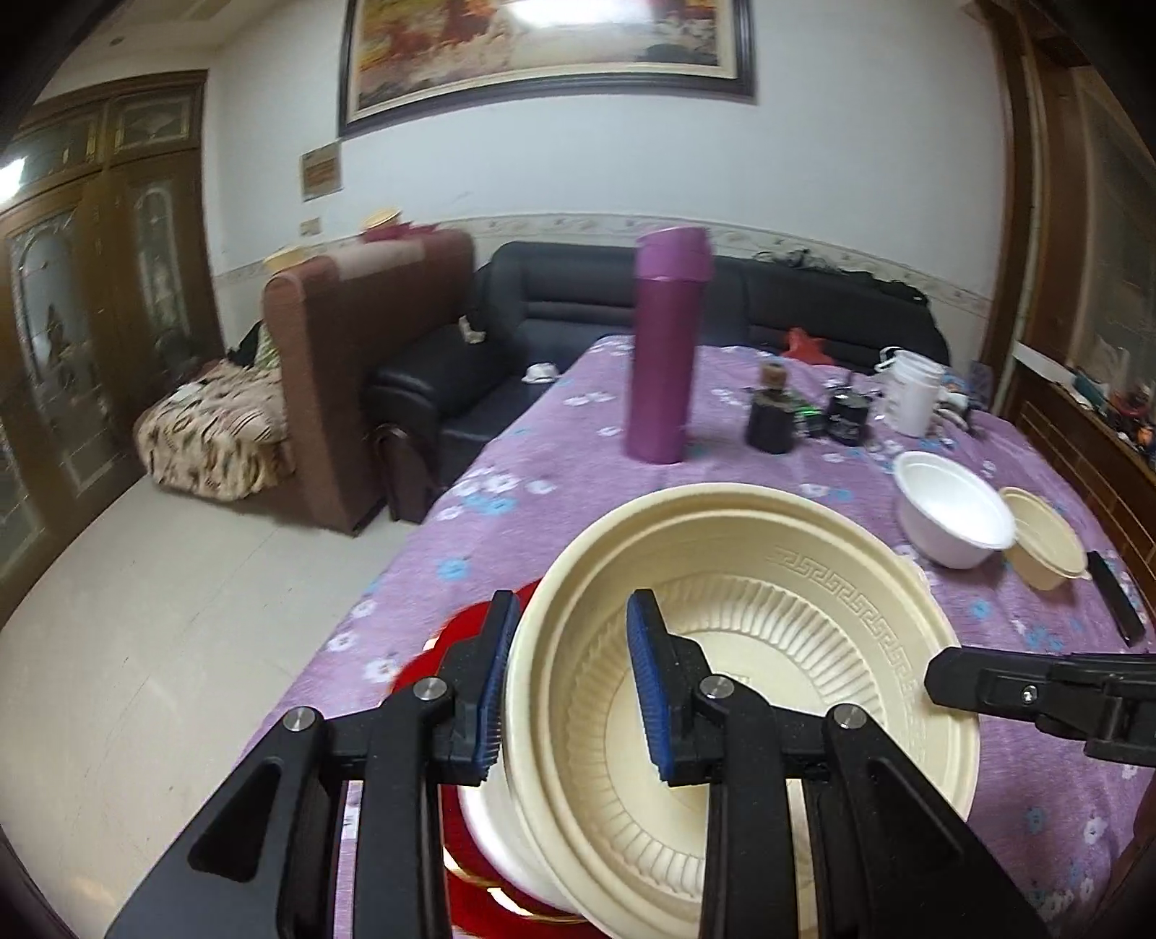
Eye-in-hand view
the tall purple flask measured width - 58 mm
closest to lens, the white jar or the purple flowered tablecloth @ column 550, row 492 - the purple flowered tablecloth
the white bowl range from camera - 339 mm
depth to the tall purple flask - 384 mm
